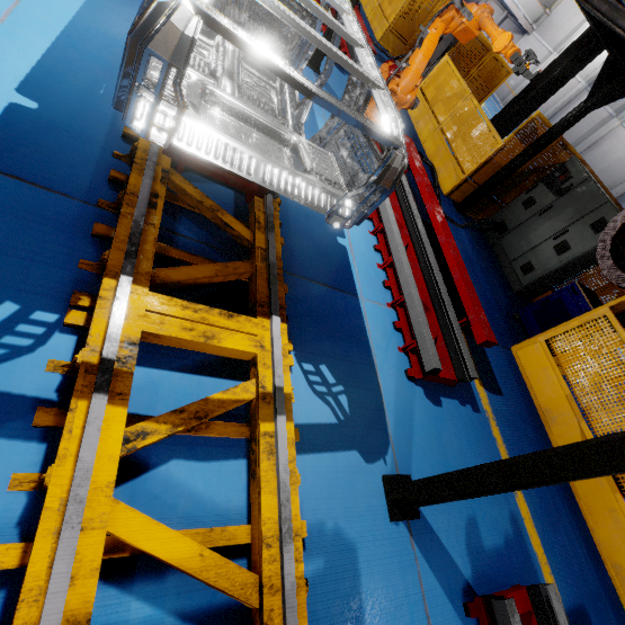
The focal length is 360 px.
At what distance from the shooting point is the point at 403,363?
4270mm

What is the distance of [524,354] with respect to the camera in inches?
240

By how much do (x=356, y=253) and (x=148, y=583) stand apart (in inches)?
157

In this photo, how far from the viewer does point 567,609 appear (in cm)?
378

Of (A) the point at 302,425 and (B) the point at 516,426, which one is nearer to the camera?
(A) the point at 302,425

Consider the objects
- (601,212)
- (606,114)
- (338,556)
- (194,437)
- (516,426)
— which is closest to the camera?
(194,437)

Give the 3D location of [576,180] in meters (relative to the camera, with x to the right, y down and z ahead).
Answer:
(5.33, -2.66, 7.32)

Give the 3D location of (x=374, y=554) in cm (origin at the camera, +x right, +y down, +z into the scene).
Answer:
(49, 190, 281)

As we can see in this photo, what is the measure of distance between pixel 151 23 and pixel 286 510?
2778mm

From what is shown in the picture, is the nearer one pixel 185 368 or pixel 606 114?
pixel 185 368

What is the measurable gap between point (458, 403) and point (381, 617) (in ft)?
8.45

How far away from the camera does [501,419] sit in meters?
4.93

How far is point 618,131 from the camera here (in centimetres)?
2059

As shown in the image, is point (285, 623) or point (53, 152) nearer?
point (285, 623)

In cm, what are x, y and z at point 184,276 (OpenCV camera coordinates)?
(-102, -29, 287)

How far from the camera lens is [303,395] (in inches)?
125

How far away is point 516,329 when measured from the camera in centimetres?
687

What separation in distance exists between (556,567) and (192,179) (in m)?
5.83

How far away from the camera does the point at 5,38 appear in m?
3.24

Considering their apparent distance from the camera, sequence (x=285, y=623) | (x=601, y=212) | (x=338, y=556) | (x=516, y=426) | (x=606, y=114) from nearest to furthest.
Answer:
1. (x=285, y=623)
2. (x=338, y=556)
3. (x=516, y=426)
4. (x=601, y=212)
5. (x=606, y=114)

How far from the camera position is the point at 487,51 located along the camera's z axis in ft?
31.5

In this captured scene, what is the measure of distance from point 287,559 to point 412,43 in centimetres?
1572

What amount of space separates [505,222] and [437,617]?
26.1 feet
